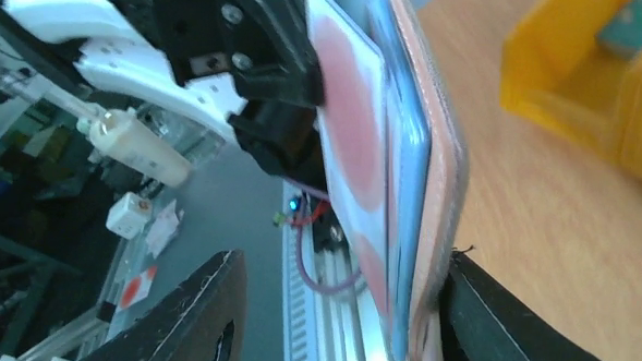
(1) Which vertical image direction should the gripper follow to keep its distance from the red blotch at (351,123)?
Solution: down
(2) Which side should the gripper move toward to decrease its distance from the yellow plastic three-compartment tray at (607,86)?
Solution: right
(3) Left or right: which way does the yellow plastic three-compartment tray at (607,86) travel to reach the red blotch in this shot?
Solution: left
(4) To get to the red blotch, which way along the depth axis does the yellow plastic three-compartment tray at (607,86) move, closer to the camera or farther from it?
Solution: closer
